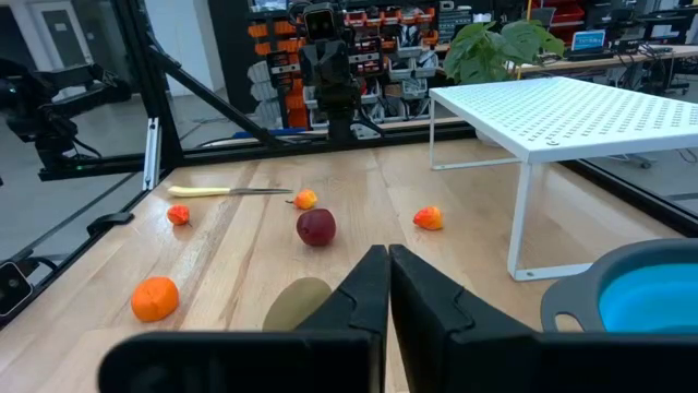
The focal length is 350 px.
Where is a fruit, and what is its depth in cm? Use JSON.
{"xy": [316, 227], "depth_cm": 41.2}
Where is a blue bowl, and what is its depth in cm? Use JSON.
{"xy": [634, 295], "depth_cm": 23.9}
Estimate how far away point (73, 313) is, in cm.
35.4
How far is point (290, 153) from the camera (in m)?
0.754
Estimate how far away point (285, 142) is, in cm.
75.0
